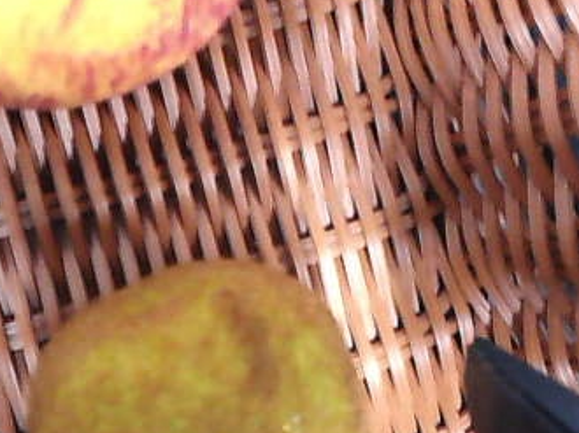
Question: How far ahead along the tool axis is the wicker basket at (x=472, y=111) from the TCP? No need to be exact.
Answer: 3 cm.

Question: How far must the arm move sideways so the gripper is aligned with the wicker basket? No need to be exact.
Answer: Right by 5 cm.

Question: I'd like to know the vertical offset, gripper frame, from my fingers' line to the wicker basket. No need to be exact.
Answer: Up by 3 cm.

